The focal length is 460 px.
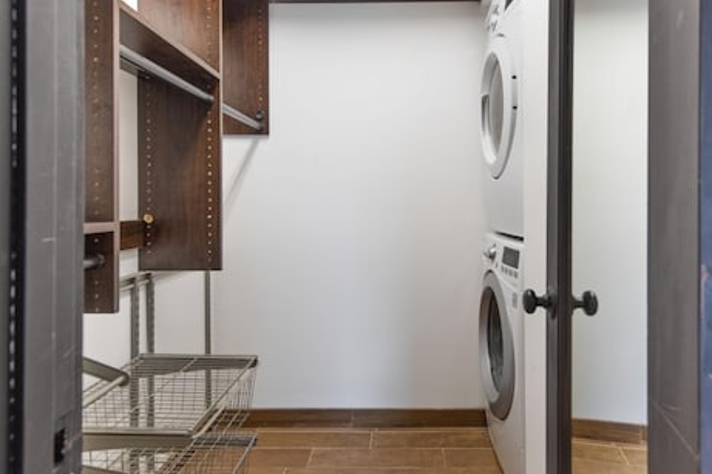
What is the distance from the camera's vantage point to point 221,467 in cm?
196

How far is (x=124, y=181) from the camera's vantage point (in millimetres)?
1777

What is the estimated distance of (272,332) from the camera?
101 inches

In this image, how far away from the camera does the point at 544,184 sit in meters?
1.37

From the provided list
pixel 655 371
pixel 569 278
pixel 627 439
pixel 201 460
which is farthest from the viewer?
pixel 201 460

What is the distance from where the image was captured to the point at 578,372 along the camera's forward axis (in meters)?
1.00

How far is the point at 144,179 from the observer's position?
1792 mm

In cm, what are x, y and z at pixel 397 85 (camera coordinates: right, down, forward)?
(23, -81, 239)

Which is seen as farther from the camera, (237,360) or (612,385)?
(237,360)

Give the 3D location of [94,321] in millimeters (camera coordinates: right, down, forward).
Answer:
(-870, 280, 1652)

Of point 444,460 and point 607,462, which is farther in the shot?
point 444,460

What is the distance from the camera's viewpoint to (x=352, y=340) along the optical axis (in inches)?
100.0

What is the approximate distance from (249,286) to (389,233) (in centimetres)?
81

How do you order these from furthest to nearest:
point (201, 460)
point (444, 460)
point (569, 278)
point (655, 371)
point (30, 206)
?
point (444, 460) > point (201, 460) > point (569, 278) > point (655, 371) > point (30, 206)

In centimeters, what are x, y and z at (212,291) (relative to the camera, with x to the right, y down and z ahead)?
(-75, 28, 255)

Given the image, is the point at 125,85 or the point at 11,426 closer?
the point at 11,426

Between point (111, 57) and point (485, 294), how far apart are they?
5.58ft

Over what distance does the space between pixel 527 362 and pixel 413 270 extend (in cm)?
99

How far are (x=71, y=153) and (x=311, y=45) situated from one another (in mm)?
2061

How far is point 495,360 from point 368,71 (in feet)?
5.20

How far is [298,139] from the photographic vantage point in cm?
246

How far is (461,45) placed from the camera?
2332mm

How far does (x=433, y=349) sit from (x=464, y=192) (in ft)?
2.83
